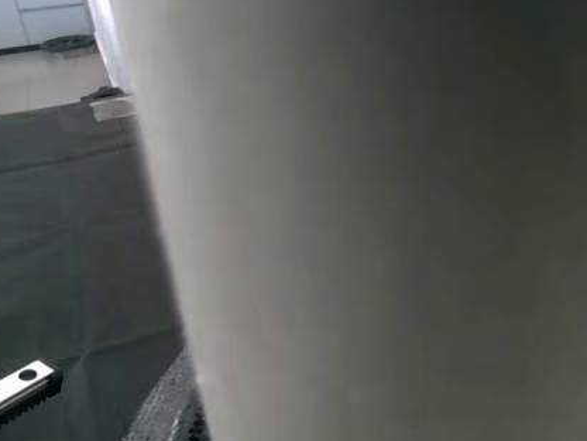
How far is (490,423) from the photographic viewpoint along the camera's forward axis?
51 millimetres

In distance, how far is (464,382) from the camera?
4.9 cm

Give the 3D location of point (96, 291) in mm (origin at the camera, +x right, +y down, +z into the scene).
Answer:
(-160, 60, 489)

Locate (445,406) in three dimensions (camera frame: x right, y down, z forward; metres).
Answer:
(0.014, 0.017, 0.051)

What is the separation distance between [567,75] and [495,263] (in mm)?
15

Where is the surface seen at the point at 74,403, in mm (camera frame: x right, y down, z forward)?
(-137, 116, 375)

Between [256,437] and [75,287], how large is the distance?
47.1cm

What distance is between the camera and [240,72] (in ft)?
0.149

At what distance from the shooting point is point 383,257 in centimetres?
4.6

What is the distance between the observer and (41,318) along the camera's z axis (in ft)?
1.521

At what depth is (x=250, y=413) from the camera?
6.1cm

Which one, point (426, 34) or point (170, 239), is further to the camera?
point (170, 239)

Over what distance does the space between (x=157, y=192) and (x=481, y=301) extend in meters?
0.034

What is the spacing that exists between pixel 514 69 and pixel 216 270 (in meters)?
0.032

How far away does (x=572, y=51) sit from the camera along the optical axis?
38 millimetres

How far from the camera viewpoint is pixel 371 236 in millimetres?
45

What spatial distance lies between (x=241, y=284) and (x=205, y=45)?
2.1cm

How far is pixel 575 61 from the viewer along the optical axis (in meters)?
0.038

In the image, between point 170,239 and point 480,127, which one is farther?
point 170,239
